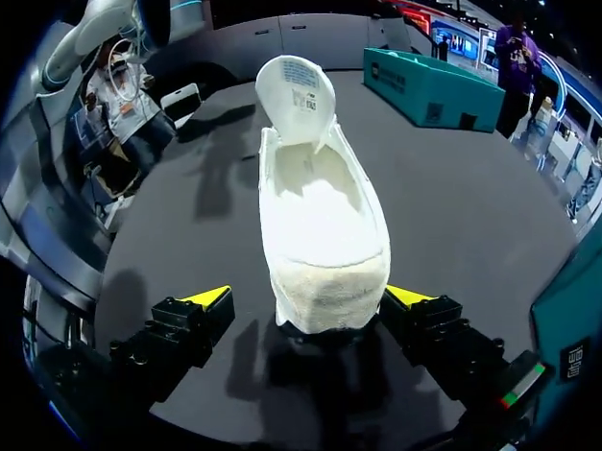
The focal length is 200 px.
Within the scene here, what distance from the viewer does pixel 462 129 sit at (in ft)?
1.102

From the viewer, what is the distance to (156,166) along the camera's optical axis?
377mm

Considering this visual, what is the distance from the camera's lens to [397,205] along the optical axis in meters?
0.230

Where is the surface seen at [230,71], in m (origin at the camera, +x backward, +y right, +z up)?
(-1.804, -0.849, 1.820)

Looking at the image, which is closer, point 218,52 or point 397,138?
point 397,138

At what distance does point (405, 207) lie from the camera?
0.741ft

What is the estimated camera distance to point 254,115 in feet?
1.470

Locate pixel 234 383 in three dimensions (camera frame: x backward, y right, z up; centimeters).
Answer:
(-13.5, -6.0, -14.3)

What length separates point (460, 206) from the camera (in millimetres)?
215

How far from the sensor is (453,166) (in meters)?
0.262

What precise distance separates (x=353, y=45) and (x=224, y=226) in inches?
104.71

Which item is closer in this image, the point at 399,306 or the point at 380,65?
the point at 399,306

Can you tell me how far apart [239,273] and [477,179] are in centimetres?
38.4

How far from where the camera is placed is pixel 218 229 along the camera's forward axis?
241 mm

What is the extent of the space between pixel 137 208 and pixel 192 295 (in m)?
0.243

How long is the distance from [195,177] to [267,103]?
0.773 feet

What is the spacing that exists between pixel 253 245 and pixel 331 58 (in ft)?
8.477

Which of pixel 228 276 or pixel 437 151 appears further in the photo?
pixel 437 151

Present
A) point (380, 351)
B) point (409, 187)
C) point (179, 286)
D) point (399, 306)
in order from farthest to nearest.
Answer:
point (409, 187)
point (179, 286)
point (380, 351)
point (399, 306)

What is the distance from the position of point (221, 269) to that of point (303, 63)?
209 mm

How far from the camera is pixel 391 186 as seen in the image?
0.249m

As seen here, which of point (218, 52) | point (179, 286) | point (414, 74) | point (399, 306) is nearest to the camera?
point (399, 306)

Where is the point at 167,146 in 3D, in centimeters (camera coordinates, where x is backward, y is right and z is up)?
(-43.6, -36.5, 21.1)
